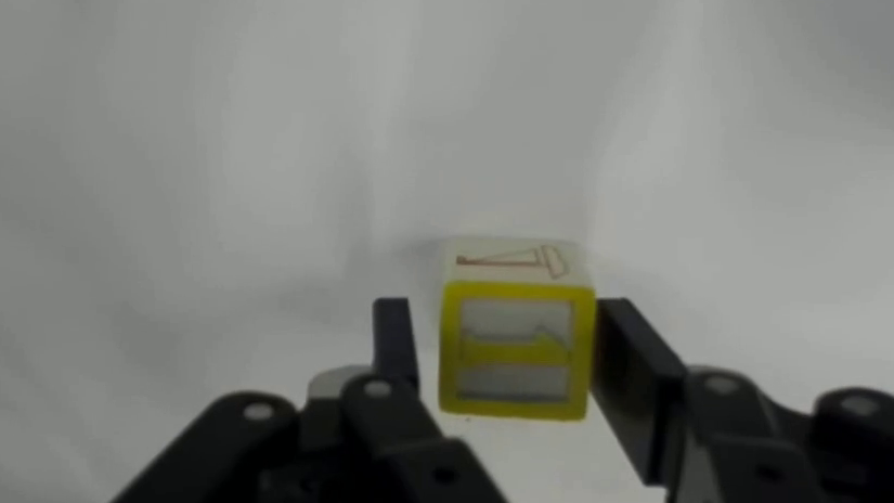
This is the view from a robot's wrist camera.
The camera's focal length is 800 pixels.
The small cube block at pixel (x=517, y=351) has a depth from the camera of 16 centimeters.
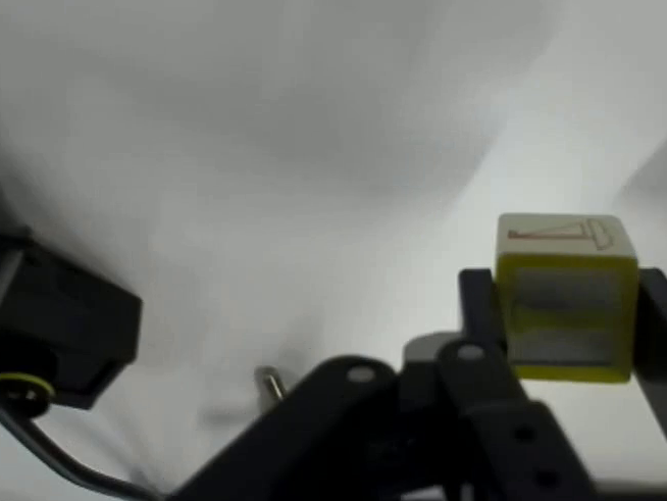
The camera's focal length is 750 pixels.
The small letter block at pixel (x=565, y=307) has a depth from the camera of 16 centimeters.
